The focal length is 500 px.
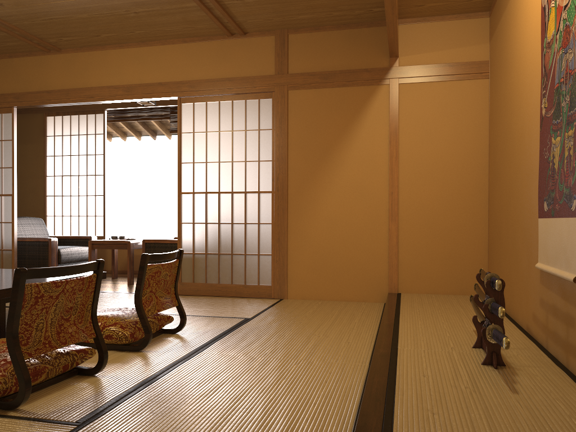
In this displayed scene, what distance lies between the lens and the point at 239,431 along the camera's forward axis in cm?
172

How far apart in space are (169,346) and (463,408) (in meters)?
1.75

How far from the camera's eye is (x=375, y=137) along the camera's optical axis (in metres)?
4.44

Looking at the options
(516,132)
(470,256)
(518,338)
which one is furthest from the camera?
(470,256)

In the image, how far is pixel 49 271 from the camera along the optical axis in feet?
6.57

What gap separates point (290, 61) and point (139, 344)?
2.99 meters

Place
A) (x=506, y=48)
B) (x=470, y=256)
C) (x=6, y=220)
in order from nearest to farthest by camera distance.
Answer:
(x=506, y=48), (x=470, y=256), (x=6, y=220)

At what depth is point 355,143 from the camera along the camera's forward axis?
4.48 meters

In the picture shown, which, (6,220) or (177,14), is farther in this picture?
(6,220)

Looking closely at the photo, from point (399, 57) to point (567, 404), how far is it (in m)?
3.39

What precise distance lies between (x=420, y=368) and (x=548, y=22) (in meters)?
1.79

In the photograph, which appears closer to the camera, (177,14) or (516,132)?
(516,132)

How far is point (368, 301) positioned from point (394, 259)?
45cm

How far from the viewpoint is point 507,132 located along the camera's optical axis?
11.4 ft

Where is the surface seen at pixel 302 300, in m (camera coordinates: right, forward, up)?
(0.13, 4.58, -0.68)

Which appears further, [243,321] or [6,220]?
[6,220]

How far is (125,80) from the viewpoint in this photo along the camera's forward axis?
5.01m

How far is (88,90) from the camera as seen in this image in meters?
5.08

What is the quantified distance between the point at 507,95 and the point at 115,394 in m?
3.09

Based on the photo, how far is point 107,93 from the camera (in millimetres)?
5033

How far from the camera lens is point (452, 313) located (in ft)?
11.3

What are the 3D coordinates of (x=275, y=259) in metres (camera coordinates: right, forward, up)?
(-0.11, 4.65, -0.31)

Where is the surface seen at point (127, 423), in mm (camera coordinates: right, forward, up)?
(-577, 1791, -708)
